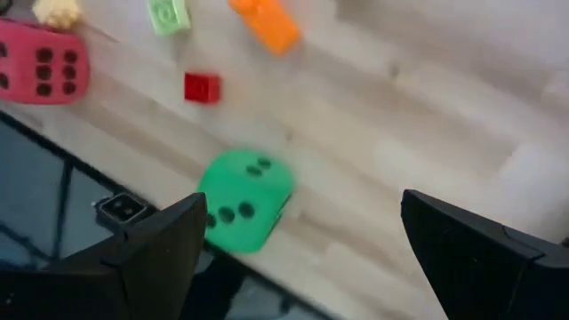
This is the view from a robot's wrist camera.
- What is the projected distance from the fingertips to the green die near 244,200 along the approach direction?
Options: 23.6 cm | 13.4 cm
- 13.4 cm
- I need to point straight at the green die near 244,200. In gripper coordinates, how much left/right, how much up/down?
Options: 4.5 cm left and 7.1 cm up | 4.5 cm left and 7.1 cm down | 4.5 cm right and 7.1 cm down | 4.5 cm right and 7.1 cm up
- 4.5 cm left and 7.1 cm down
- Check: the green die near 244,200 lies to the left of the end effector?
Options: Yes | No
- Yes
